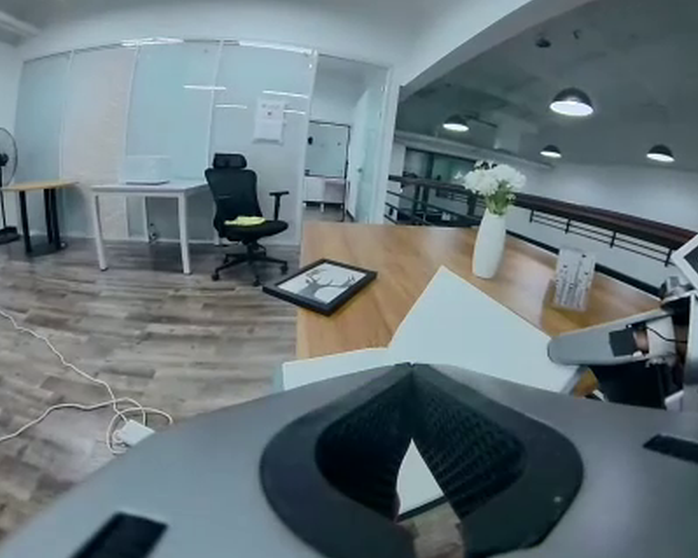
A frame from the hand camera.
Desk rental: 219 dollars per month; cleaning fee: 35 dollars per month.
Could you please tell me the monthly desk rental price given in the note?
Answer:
219 dollars per month
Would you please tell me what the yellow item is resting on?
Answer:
The yellow item is resting on the seat of the black office chair.
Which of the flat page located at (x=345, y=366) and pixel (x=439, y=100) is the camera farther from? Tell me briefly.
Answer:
Pixel (x=439, y=100) sits farther back.
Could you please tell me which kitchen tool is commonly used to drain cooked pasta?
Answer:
A colander
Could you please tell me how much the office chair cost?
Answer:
I'm sorry, but the photo can't show what the chair cost.
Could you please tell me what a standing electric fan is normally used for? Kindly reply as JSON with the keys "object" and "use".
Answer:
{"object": "standing electric fan", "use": "moving air to cool people or a room"}
